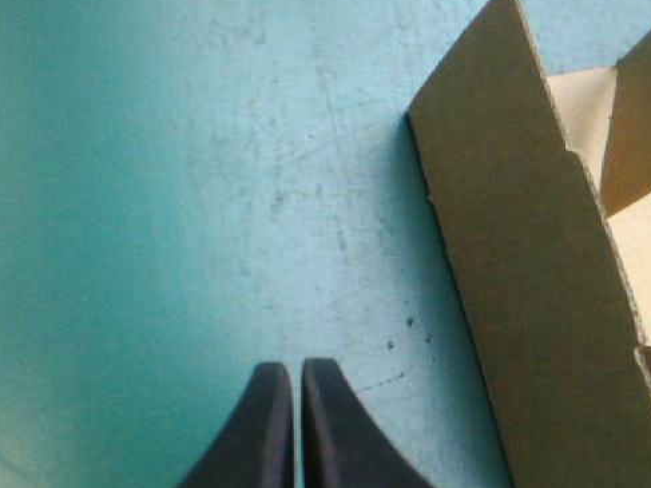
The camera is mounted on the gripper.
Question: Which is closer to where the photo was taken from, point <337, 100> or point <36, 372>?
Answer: Point <36, 372>.

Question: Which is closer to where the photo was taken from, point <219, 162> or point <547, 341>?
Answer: Point <547, 341>.

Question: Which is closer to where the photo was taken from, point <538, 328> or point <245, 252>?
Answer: Point <538, 328>.

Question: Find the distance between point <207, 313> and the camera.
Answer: 270 millimetres.

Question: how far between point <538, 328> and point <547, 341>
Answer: 6 millimetres.

